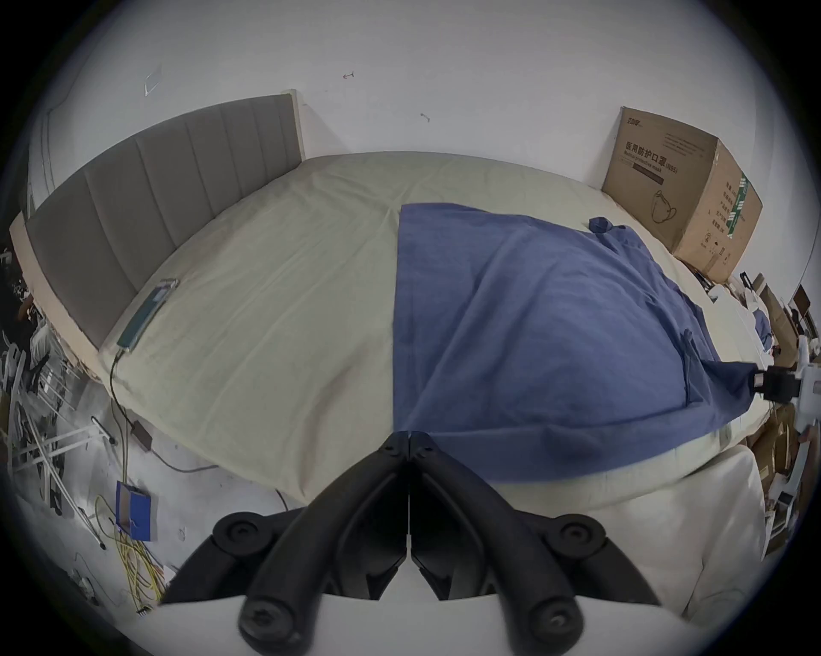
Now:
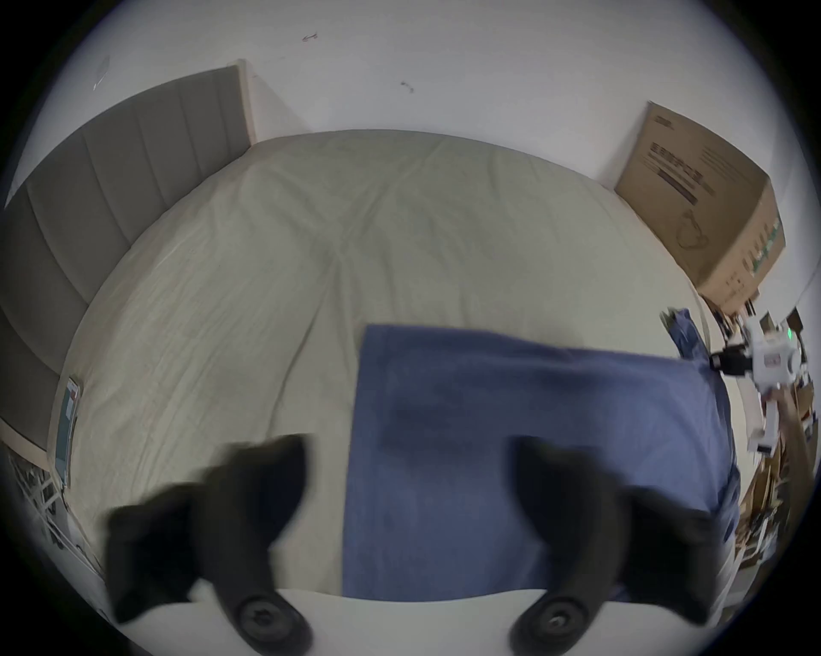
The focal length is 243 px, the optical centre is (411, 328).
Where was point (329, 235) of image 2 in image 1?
[384, 201]
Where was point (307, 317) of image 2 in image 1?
[377, 227]
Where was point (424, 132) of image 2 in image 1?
[439, 152]
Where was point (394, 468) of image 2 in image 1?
[423, 269]
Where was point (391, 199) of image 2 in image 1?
[418, 188]
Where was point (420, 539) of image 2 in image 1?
[437, 296]
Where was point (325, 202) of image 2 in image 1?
[377, 189]
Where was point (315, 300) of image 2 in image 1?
[380, 222]
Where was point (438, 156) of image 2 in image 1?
[448, 167]
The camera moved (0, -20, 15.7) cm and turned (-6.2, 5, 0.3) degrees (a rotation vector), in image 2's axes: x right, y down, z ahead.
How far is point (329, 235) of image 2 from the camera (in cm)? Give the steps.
In image 1: (384, 201)
Lens distortion: too large to triangulate
Depth by eye ≈ 26.4 cm
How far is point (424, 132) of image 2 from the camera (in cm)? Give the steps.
In image 1: (439, 152)
Lens distortion: too large to triangulate
Depth by eye ≈ 64.6 cm
